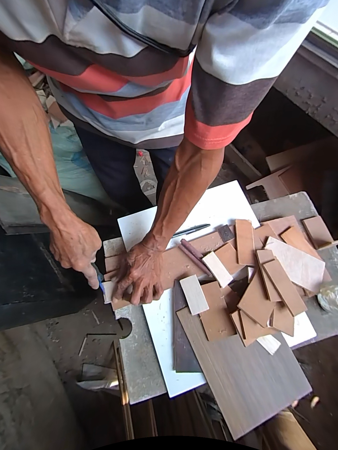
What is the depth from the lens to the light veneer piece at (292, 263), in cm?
46.1
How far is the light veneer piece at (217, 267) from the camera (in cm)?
45.9
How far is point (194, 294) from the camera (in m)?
0.44
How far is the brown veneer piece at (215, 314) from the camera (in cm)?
42.9
